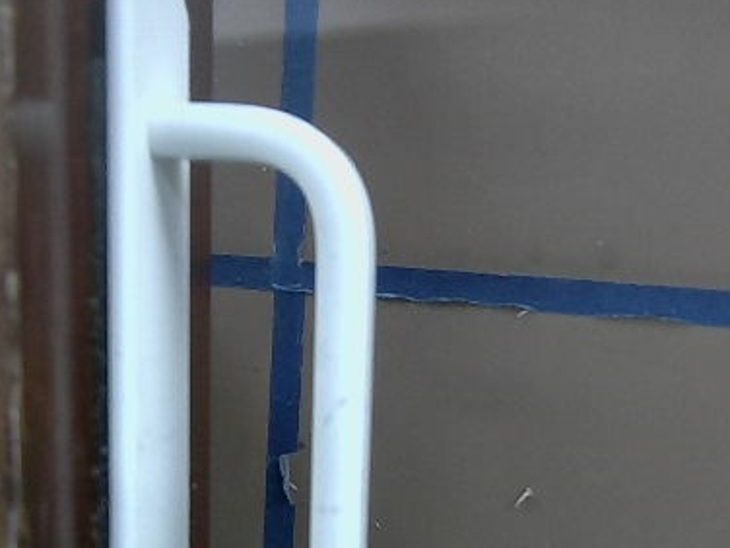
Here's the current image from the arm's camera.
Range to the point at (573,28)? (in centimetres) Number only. 24.7
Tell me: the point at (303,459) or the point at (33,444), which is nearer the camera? point at (33,444)
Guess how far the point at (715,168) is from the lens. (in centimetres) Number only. 24.0
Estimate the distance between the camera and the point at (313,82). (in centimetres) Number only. 26.4
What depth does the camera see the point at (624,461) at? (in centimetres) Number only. 24.7
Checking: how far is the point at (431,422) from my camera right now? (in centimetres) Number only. 25.9
